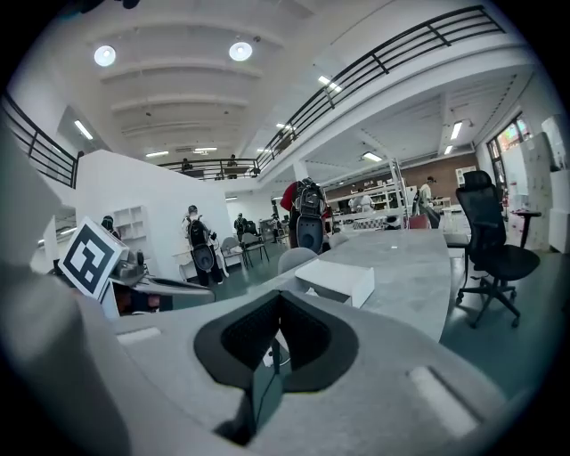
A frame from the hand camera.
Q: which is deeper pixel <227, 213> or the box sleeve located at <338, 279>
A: pixel <227, 213>
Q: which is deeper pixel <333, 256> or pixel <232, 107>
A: pixel <232, 107>
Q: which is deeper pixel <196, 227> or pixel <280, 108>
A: pixel <280, 108>
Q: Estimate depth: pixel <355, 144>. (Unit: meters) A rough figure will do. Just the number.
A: 3.0
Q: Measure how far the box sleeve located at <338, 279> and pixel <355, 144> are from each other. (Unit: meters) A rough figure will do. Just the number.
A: 3.9
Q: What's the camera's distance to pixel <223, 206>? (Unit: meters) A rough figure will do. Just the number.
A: 3.3
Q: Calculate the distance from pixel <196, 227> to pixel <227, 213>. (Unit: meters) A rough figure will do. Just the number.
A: 1.2
